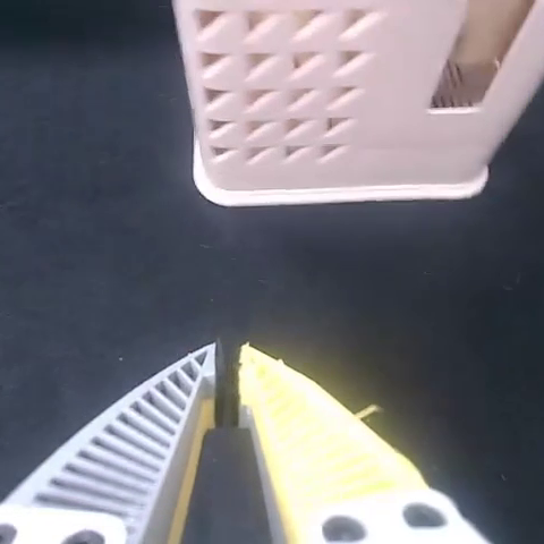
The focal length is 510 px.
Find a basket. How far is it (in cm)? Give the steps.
Pixel: (330, 115)
Edge pixels: (190, 103), (528, 103)
Size in the image = 528 - 190 = 338 px
True size ≈ 13.4 cm
Depth = focal length × true size / size in the image = 510 × 13.4 / 338 = 20.2 cm
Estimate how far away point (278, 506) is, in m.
0.082
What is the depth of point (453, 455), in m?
0.196
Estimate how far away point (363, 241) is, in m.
0.242
